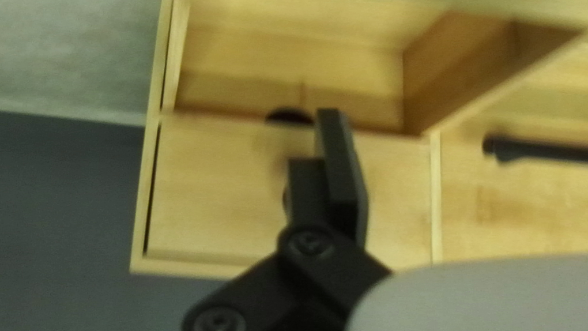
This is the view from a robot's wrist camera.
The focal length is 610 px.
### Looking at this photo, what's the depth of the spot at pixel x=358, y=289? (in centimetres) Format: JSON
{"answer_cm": 9.5}

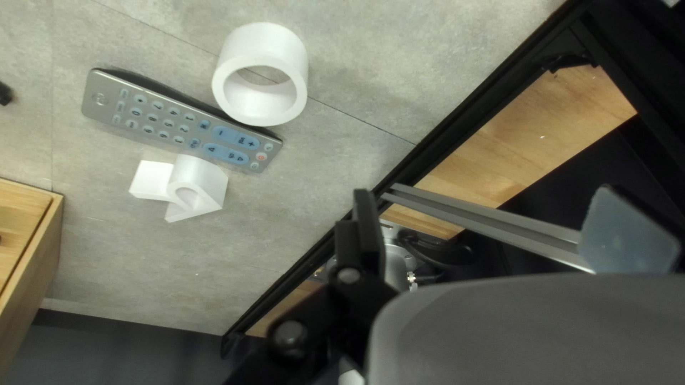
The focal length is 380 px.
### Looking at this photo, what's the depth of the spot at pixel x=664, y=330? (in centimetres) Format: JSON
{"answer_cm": 7.4}

